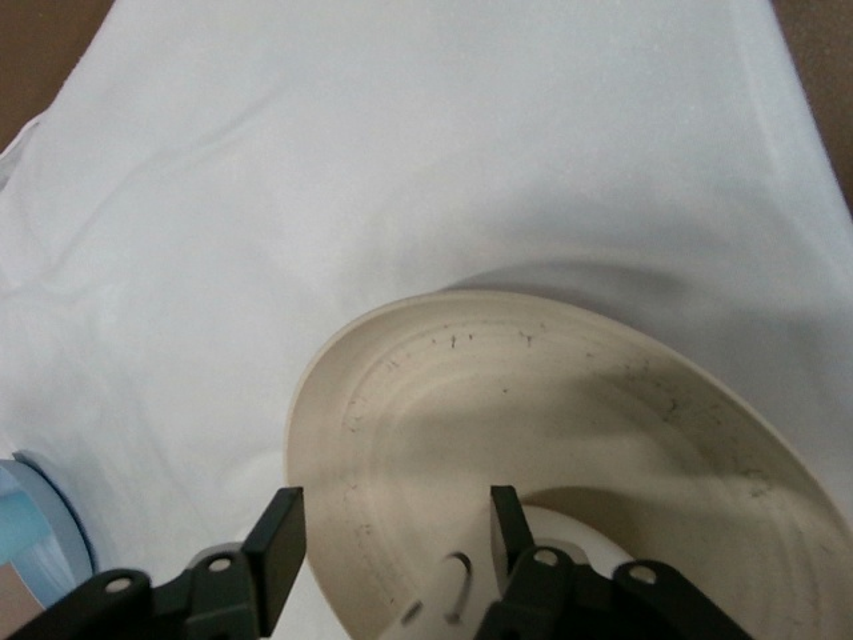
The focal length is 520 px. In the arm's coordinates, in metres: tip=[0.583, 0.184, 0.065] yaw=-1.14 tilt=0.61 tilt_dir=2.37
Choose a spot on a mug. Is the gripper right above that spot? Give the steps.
Mug: pixel (565, 528)
Where the gripper would land: (485, 424)
Offset right in the image ≈ 0.039 m
Offset up in the image ≈ -0.031 m
Image right, in the arm's axes = (cos(yaw), sin(yaw)) = (cos(-1.14), sin(-1.14)) = (0.418, -0.909)
Image up, in the arm's axes = (-sin(yaw), cos(yaw)) = (0.909, 0.418)
Move = offset right · image right + offset up · image up = 0.039 · (0.418, -0.909) + (-0.031) · (0.909, 0.418) = (-0.012, -0.048) m
New position = tip + move = (0.583, 0.184) + (-0.012, -0.048) = (0.571, 0.136) m
Distance to move = √((-0.012)² + (-0.048)²) = 0.049 m
Lined up (within 0.02 m)? 0.049 ≥ 0.02, so no
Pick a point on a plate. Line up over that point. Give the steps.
Plate: pixel (533, 387)
Where the gripper would land: (485, 424)
Offset right in the image ≈ 0.020 m
Offset up in the image ≈ 0.022 m
Image right, in the arm's axes = (cos(yaw), sin(yaw)) = (cos(-1.14), sin(-1.14)) = (0.418, -0.909)
Image up, in the arm's axes = (-sin(yaw), cos(yaw)) = (0.909, 0.418)
Move = offset right · image right + offset up · image up = 0.020 · (0.418, -0.909) + 0.022 · (0.909, 0.418) = (0.028, -0.009) m
New position = tip + move = (0.583, 0.184) + (0.028, -0.009) = (0.611, 0.175) m
Distance to move = √(0.028² + (-0.009)²) = 0.029 m
Already lined up (within 0.02 m)? 0.029 ≥ 0.02, so no
